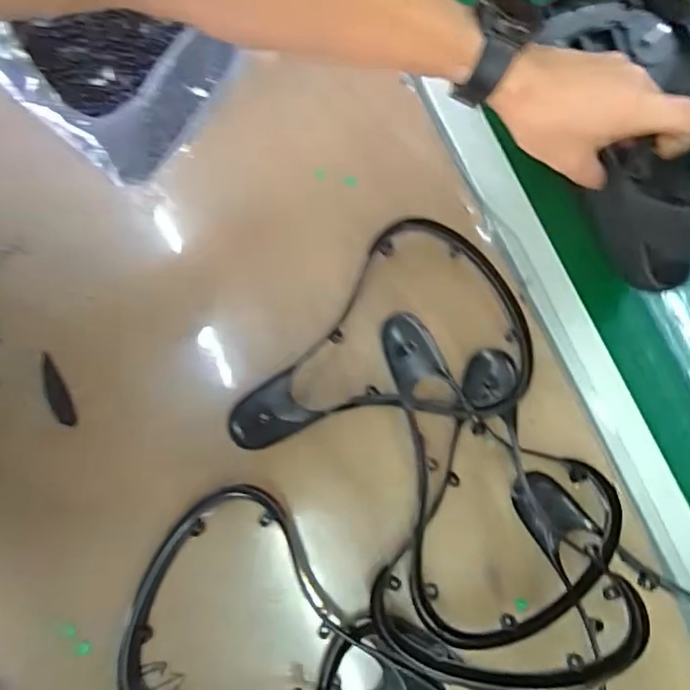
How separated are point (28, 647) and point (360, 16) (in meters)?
0.48

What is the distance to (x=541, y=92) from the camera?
360 mm

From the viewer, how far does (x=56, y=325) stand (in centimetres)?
47.3

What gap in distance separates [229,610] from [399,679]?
0.450 ft

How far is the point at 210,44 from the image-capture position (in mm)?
486

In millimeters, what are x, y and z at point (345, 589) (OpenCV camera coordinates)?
(0, 190, 426)

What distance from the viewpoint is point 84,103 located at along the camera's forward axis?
1.620 ft

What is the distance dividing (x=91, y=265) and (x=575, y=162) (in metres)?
0.40

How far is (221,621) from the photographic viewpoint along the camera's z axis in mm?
425

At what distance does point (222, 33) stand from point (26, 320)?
0.29m

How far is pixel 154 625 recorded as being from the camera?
1.366 ft

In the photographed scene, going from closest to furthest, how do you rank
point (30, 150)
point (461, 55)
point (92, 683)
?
1. point (461, 55)
2. point (92, 683)
3. point (30, 150)

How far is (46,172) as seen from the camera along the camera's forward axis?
1.539 ft

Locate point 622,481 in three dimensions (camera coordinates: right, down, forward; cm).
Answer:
(23.1, 11.4, 45.7)

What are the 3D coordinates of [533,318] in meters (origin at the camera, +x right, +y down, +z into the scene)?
(0.168, -0.023, 0.490)

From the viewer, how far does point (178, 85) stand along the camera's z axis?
0.47 metres

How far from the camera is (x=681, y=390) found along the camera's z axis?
0.48m

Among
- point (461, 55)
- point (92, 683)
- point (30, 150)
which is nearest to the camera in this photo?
point (461, 55)

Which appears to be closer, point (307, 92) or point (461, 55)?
point (461, 55)

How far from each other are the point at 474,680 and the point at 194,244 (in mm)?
402

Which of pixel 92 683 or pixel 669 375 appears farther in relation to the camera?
pixel 669 375

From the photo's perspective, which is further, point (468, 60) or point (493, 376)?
point (493, 376)

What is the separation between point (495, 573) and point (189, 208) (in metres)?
0.40
